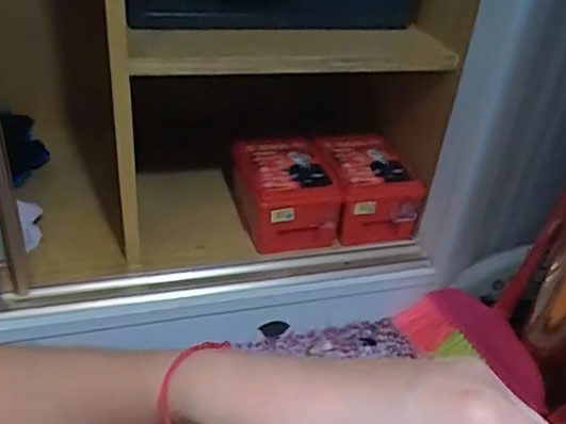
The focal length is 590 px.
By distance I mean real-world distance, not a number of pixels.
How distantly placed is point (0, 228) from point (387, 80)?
0.597m

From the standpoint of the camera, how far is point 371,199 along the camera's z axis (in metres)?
0.892

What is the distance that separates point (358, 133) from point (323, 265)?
247 mm

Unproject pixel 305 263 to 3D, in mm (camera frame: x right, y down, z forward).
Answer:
(34, 79, 904)

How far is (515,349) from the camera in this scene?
72.9 centimetres

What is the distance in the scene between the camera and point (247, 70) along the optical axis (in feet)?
2.390

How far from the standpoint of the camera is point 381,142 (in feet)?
3.288

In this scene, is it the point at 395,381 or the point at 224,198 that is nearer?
the point at 395,381

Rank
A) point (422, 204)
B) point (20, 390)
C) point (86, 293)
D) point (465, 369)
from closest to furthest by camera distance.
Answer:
1. point (465, 369)
2. point (20, 390)
3. point (86, 293)
4. point (422, 204)

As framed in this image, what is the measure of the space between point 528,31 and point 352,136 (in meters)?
0.367

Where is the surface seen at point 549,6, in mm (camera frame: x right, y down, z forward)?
(311, -240, 684)

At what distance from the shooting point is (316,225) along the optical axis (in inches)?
34.96

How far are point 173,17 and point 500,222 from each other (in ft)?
1.843

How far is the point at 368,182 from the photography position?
2.963ft

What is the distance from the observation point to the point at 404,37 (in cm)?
80.2

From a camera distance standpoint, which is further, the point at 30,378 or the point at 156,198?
the point at 156,198

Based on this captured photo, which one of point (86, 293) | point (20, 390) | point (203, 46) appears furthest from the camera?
point (86, 293)

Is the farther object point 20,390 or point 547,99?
point 547,99

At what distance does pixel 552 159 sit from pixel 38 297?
2.425 ft

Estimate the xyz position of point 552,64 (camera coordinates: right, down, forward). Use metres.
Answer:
(0.343, -0.188, 0.744)

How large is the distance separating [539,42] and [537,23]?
2.5 cm

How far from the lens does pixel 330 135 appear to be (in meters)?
0.989

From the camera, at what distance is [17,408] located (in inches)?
11.44
